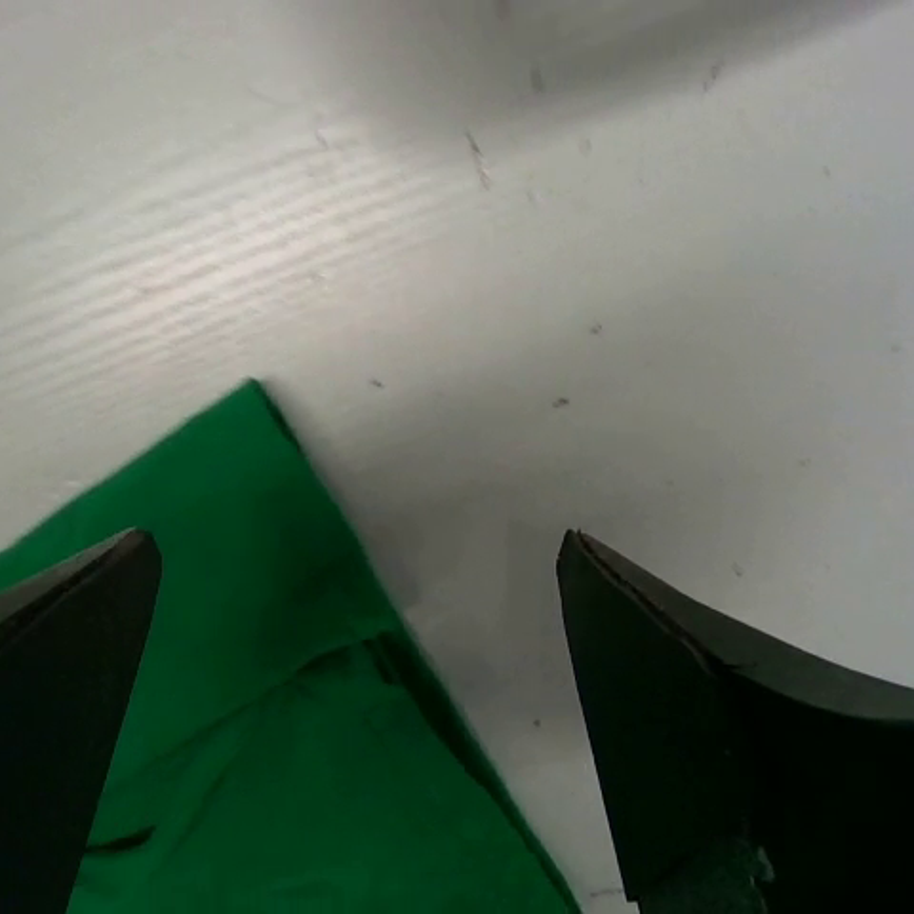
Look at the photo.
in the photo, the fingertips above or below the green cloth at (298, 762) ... Above.
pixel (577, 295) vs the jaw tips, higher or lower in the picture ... Higher.
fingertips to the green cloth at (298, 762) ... 10 centimeters.
